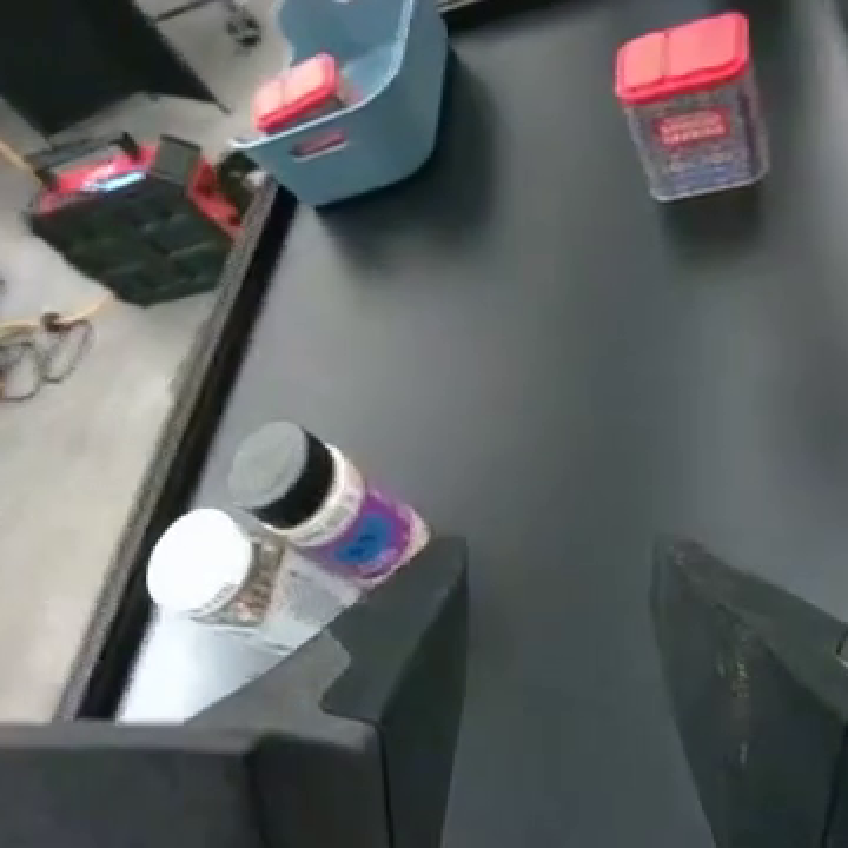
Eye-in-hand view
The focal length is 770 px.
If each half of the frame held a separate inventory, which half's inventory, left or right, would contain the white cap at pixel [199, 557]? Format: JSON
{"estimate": "left"}

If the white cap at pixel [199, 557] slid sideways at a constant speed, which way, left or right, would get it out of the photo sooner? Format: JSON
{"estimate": "left"}

